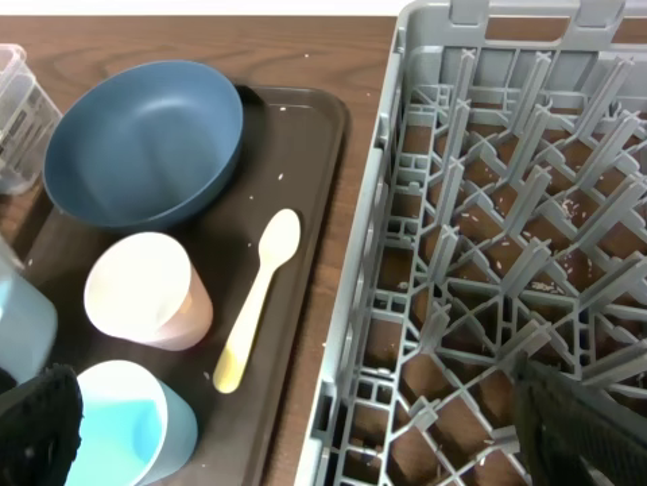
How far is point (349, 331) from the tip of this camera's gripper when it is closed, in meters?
0.176

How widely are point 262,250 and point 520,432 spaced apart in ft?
0.974

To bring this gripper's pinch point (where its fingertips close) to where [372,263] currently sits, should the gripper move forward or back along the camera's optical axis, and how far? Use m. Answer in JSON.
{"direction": "forward", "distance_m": 0.224}

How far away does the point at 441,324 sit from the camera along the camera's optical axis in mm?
316

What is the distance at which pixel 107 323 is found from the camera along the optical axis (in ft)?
0.924

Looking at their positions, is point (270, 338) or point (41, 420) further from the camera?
point (270, 338)

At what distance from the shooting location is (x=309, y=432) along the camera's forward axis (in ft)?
0.738

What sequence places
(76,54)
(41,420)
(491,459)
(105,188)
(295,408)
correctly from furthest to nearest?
1. (76,54)
2. (105,188)
3. (295,408)
4. (491,459)
5. (41,420)

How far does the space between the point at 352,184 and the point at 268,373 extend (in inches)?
7.20

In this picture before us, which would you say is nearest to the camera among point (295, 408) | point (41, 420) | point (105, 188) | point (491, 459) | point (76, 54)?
point (41, 420)

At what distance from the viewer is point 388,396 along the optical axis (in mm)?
313

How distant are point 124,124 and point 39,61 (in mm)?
223

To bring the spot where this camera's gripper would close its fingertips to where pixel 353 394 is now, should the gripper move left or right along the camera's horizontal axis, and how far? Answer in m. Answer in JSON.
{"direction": "right", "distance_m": 0.029}

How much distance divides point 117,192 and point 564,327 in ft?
1.335

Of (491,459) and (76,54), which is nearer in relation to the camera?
(491,459)

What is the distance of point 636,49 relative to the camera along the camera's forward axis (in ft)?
1.215

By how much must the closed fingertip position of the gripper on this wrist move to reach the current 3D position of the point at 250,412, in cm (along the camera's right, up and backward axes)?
(-4.7, -9.2, -22.8)

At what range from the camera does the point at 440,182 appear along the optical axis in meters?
0.391

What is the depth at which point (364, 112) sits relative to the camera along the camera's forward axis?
0.445m

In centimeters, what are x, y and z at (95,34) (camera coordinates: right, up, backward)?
(-31.0, 28.3, -56.4)

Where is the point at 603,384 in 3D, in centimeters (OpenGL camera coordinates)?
(18.1, -9.2, -29.9)

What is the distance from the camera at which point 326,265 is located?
37.1cm

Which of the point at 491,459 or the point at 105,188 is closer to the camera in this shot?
the point at 491,459

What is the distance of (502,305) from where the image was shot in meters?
0.331

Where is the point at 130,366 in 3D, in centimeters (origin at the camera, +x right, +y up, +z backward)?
(-11.9, -7.6, -26.1)

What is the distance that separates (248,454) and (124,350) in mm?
136

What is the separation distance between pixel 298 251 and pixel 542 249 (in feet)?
0.601
